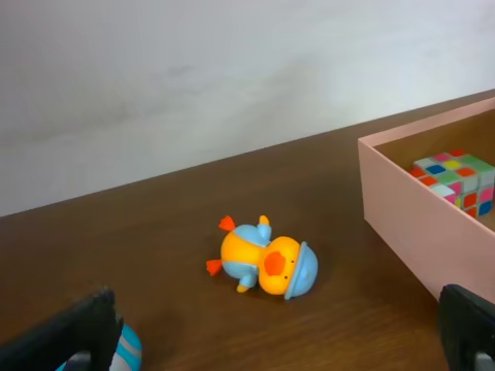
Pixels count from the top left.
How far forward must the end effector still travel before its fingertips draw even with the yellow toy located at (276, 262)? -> 16.2 cm.
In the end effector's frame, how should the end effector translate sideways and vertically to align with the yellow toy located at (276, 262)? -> 0.4 cm left; 11.5 cm down.
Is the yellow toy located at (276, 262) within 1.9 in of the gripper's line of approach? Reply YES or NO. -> NO
